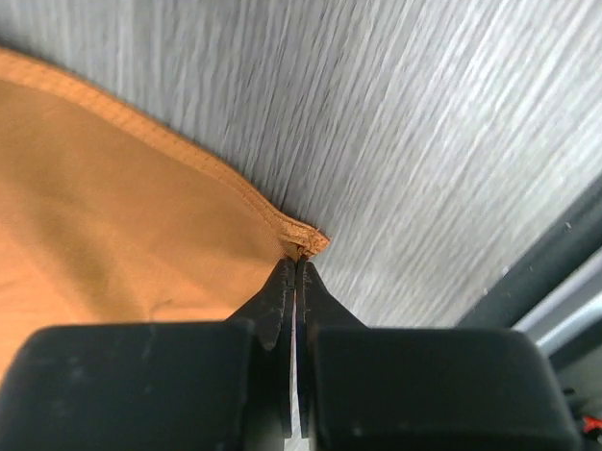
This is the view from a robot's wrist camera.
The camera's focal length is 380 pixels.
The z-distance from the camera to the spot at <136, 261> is 16.0 cm.
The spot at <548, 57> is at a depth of 10.1 cm.
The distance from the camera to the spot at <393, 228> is 14.2 cm.
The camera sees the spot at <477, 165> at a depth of 12.3 cm.
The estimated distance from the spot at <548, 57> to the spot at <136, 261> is 16.1 cm.
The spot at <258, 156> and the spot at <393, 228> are 5.7 cm apart.
